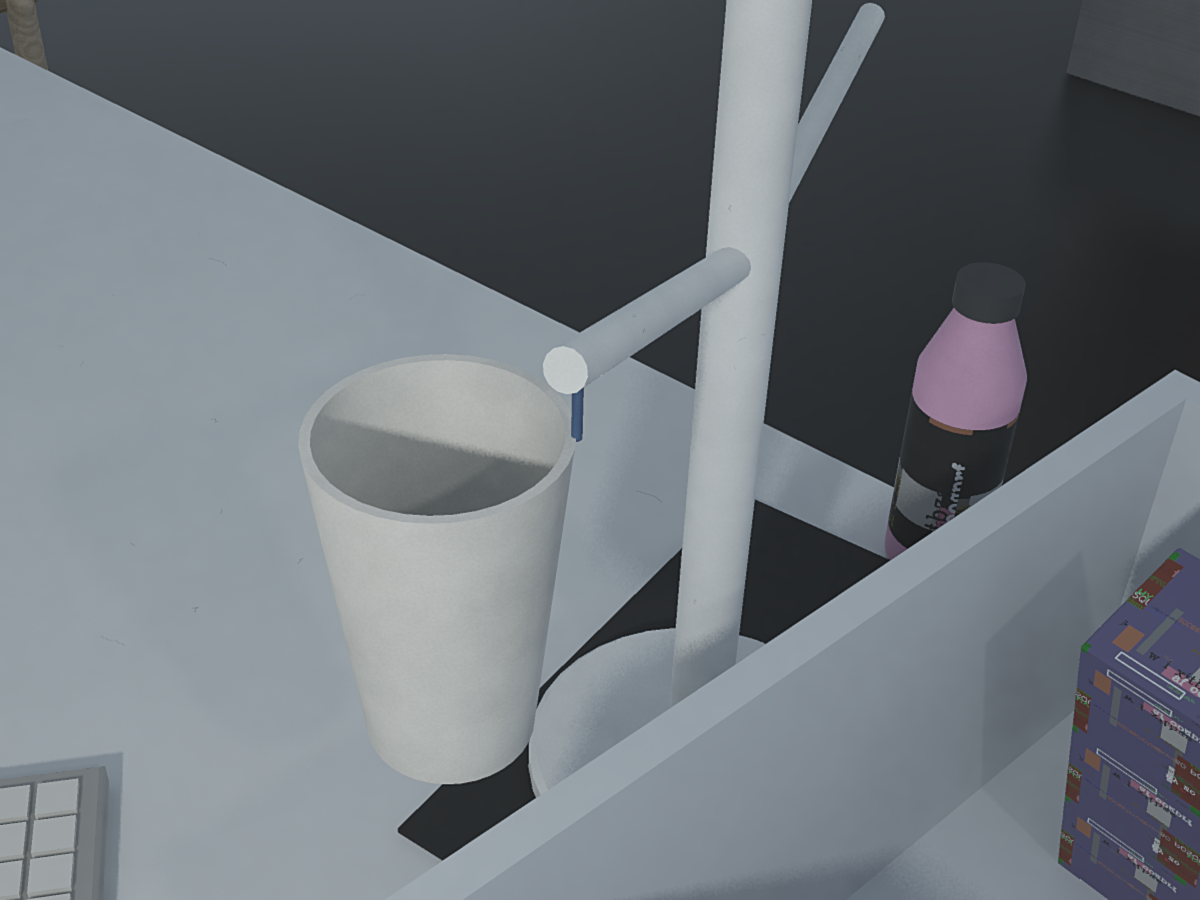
Weighing the point at (919,343) against the cup at (442,577) for camera distance, the nearer is the cup at (442,577).
From the lens, the bottle at (961,407) is about 715 millimetres away.
The point at (1014,528) has a depth from the camera of 561 millimetres.
The image puts the point at (462,507) at a depth of 477 millimetres.
Seen from the camera, the point at (1028,414) lies at a depth of 2080 millimetres.
